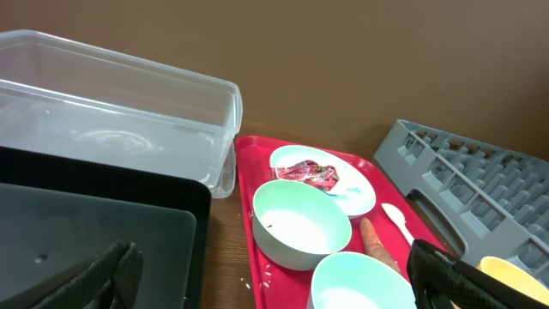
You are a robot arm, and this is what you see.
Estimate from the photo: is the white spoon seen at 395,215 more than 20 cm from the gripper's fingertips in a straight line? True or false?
true
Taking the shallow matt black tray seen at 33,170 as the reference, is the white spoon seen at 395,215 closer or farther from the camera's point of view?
farther
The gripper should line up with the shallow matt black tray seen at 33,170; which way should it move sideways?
left
